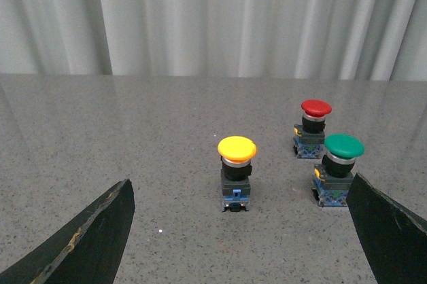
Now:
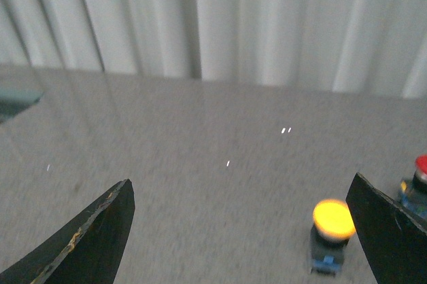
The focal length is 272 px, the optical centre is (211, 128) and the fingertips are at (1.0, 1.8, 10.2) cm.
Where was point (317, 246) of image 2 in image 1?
[225, 182]
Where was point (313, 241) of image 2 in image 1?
[222, 180]
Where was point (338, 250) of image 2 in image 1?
[245, 180]
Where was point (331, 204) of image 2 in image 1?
[234, 137]
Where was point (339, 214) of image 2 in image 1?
[241, 142]
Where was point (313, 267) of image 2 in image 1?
[225, 206]
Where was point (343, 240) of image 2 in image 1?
[246, 165]
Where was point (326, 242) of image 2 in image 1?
[232, 173]
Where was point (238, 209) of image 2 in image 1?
[153, 173]
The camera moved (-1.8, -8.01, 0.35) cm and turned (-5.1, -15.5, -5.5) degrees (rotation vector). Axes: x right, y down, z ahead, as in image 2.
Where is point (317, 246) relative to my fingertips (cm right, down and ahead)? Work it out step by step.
Same point in image 1: (225, 182)
Lens distortion: small
Corrected for the turn = (225, 182) rotated by (5.1, 15.5, 5.5) degrees = (296, 164)
Shift in y = 164 − 246 = -82 px
Pixels from centre = 164 − 128 = 36 px
Depth = (focal length × move down − pixels from centre × move ahead) / shift = (272 × (-8.01) − 36 × 0.35) / (-82) = (-2178.72 − 12.6) / (-82) = -2191.32 / (-82) = 26.7 cm
Right of the camera = (x − centre x) × depth / focal length = (317 − 211) × 26.7 / 272 = 10.4 cm
Down from the camera = (y − centre y) × depth / focal length = (246 − 128) × 26.7 / 272 = 11.6 cm
From the fingertips = (right, down, depth) − fingertips = (10.4, 11.6, 26.7) − (1.0, 1.8, 10.2) = (9.4, 9.8, 16.5) cm
Between the fingers? no
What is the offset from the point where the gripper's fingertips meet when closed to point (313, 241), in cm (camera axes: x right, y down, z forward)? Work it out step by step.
Same point in image 1: (222, 180)
Lens distortion: small
Corrected for the turn = (222, 180) rotated by (5.1, 15.5, 5.5) degrees = (293, 161)
Shift in y = 161 − 241 = -80 px
Pixels from centre = 161 − 128 = 33 px
Depth = (focal length × move down − pixels from centre × move ahead) / shift = (272 × (-8.01) − 33 × 0.35) / (-80) = (-2178.72 − 11.55) / (-80) = -2190.27 / (-80) = 27.4 cm
Right of the camera = (x − centre x) × depth / focal length = (313 − 211) × 27.4 / 272 = 10.3 cm
Down from the camera = (y − centre y) × depth / focal length = (241 − 128) × 27.4 / 272 = 11.4 cm
From the fingertips = (right, down, depth) − fingertips = (10.3, 11.4, 27.4) − (1.0, 1.8, 10.2) = (9.3, 9.6, 17.2) cm
Between the fingers? no
